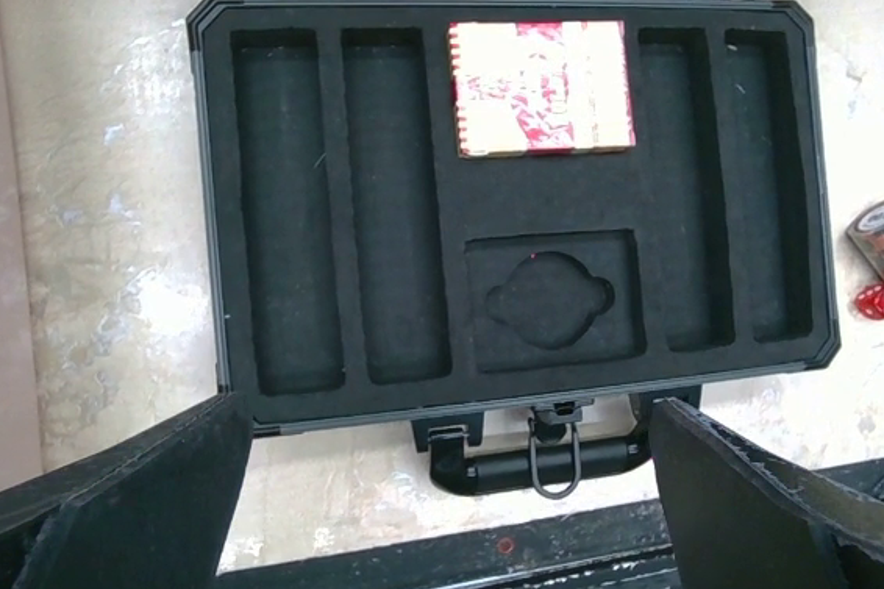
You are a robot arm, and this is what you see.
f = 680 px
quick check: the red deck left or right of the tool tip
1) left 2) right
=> 2
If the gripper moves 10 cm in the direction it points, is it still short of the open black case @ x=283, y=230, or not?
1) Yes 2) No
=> 1
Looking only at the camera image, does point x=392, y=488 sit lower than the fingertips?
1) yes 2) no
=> 1
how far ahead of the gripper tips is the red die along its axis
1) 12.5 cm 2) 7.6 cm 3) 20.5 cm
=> 3
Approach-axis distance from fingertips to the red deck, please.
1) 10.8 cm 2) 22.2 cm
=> 2
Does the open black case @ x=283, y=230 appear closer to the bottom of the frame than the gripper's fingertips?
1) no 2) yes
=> 1
